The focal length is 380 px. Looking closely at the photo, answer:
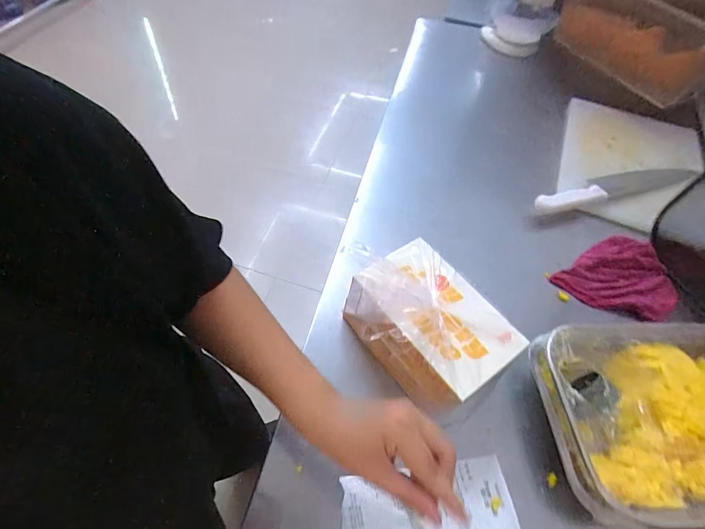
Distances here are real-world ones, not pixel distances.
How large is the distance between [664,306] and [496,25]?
0.84 meters

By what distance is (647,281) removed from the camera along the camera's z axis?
23.75 inches

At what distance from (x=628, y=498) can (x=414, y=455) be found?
0.28 metres

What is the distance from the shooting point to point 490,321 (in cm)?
43.2

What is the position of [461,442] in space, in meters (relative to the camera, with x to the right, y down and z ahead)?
(0.128, 0.213, 0.459)

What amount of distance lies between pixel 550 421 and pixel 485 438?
81mm

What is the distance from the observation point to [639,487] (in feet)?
1.39

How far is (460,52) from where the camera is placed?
1.06 meters

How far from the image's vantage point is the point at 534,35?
100.7cm

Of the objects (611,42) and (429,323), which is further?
(611,42)

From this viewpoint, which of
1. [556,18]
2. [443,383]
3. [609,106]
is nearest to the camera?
[443,383]

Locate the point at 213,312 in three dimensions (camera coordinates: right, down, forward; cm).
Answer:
(-13.3, 4.6, 35.1)

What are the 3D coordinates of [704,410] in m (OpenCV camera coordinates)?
(0.387, 0.163, 0.450)

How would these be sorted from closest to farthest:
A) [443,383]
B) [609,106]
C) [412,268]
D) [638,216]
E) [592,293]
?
[443,383], [412,268], [592,293], [638,216], [609,106]

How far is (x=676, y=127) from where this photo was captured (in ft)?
2.75

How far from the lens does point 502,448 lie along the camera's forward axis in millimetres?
463

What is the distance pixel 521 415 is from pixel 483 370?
0.429 feet

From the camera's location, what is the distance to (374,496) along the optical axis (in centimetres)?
41.4

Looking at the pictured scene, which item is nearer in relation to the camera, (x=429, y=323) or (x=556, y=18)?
(x=429, y=323)

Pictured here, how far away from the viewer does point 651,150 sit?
79.1 centimetres

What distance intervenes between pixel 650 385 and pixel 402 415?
35.6cm

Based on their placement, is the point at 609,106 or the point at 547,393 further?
the point at 609,106

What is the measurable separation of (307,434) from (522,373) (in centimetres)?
30.5
